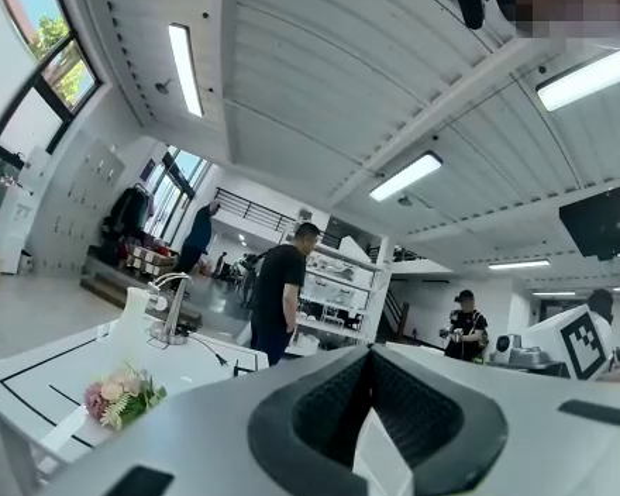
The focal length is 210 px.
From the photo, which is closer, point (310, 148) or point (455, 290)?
point (310, 148)

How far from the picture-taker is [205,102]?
2.519m

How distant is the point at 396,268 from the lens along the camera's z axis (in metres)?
5.139

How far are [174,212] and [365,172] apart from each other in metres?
5.727

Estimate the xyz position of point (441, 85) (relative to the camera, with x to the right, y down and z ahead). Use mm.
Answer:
(966, -1304, 1183)

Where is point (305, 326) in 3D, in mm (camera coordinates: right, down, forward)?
(-118, 1378, 3706)

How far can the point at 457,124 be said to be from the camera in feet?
4.664

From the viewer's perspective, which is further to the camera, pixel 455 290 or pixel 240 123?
pixel 455 290

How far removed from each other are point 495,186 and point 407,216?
165.7 cm

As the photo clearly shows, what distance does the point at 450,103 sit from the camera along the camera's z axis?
1185 mm

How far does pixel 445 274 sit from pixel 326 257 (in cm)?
335.7

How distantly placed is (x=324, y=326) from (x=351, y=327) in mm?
724

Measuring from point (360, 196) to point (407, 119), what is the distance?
179.9cm

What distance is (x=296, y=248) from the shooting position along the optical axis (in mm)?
1548

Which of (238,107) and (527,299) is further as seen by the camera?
(527,299)

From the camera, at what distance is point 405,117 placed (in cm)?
165.7

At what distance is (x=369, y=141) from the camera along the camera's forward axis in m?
2.183

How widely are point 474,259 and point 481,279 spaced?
70.1 centimetres

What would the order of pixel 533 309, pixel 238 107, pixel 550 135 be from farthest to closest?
pixel 533 309
pixel 238 107
pixel 550 135

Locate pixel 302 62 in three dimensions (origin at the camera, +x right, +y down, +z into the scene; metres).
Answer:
(-0.159, -1.637, 1.545)

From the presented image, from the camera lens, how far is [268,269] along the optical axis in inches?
60.37

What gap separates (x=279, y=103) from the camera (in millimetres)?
2140

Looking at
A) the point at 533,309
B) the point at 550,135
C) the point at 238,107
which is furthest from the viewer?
the point at 533,309
